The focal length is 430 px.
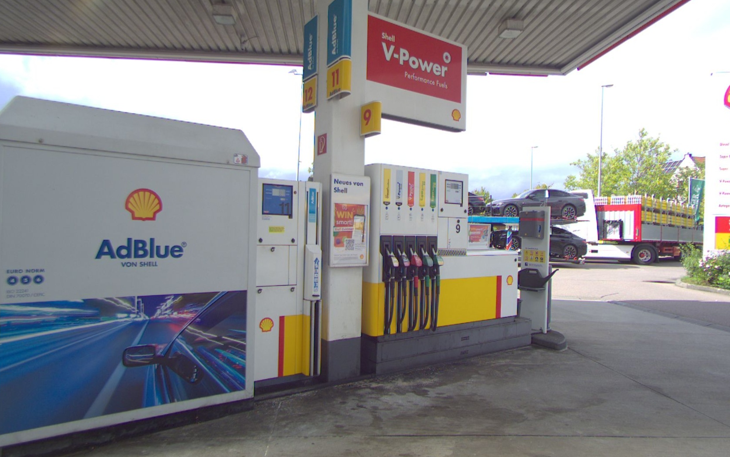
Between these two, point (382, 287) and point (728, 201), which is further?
point (728, 201)

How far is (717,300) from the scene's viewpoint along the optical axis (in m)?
10.6

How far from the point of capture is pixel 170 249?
10.5 ft

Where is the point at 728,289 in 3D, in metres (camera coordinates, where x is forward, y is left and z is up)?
(12.71, -10.43, -1.69)

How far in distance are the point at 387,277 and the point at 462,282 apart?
1.19 meters

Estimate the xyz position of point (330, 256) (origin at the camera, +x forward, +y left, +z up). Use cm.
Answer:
(414, 34, -26)

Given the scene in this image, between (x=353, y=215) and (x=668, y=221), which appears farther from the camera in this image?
(x=668, y=221)

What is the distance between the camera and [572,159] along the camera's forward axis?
237ft

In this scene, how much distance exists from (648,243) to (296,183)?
25438 mm

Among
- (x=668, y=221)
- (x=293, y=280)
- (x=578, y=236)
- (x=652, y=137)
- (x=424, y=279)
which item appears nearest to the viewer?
(x=293, y=280)

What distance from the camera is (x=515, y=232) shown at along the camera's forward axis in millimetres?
6276

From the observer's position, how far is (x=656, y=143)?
2301 inches

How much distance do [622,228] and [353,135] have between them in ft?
77.6

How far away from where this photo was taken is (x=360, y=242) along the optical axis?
173 inches

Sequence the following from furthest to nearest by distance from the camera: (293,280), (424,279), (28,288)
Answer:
(424,279)
(293,280)
(28,288)

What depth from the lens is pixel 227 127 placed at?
3.51m

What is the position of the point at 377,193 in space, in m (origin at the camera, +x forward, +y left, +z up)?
(4.44, -0.12, 0.34)

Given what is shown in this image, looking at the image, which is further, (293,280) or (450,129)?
(450,129)

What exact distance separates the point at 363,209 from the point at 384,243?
40 cm

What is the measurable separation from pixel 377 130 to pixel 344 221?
0.90 m

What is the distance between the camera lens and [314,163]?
4321mm

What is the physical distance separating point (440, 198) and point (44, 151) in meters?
3.68

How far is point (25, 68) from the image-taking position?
106 inches
